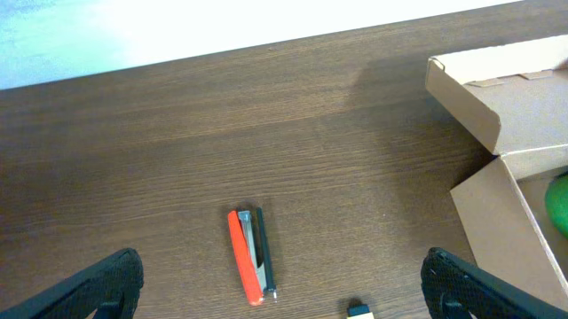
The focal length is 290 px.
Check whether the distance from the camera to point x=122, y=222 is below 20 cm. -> No.
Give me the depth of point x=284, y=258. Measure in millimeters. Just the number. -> 328
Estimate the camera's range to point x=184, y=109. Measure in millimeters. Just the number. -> 424
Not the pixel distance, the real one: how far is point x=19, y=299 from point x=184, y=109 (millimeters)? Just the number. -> 302
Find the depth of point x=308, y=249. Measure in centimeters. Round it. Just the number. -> 33
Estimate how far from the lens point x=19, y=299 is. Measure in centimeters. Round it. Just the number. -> 34
